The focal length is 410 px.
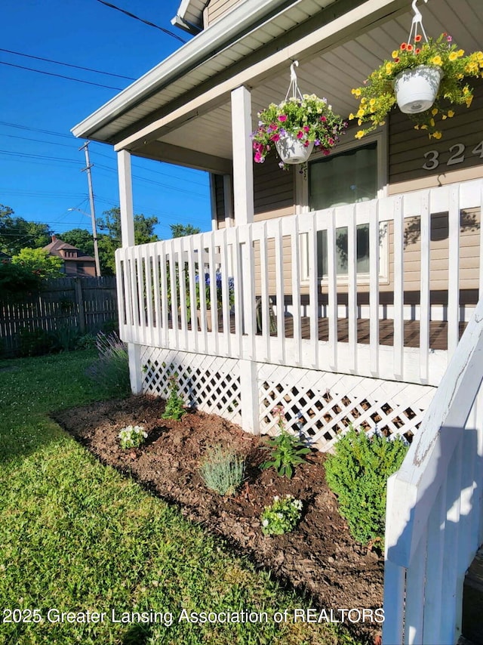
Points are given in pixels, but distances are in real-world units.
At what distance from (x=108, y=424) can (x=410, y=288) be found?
353 cm

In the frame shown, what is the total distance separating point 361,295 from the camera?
482 cm

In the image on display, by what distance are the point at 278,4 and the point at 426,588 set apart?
3583 mm

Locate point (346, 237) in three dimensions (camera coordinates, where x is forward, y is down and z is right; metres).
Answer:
(4.96, -1.04, 1.28)

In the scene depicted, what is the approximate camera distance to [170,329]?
4336mm

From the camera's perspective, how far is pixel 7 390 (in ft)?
18.9

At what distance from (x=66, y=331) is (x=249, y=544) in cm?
889

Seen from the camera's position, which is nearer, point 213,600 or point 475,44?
point 213,600

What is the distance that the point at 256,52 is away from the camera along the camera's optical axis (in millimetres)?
3439

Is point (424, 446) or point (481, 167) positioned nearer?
point (424, 446)

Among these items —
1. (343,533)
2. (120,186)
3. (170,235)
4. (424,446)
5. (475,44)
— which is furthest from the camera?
(170,235)

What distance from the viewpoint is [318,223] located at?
9.29 ft

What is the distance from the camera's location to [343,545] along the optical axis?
7.09ft

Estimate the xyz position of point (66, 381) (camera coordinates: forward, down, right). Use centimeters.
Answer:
(616, 90, -265)

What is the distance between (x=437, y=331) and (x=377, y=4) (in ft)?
7.61

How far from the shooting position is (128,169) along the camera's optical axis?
199 inches

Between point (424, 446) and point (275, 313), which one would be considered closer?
point (424, 446)

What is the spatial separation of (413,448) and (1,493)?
2.93 m

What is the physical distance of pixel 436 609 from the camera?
1064 mm

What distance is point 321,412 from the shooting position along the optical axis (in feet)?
10.4

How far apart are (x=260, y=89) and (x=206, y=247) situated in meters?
1.83

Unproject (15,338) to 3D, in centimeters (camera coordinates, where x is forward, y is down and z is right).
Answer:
(936, 37, -521)

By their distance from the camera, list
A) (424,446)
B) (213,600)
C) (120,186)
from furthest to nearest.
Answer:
(120,186)
(213,600)
(424,446)
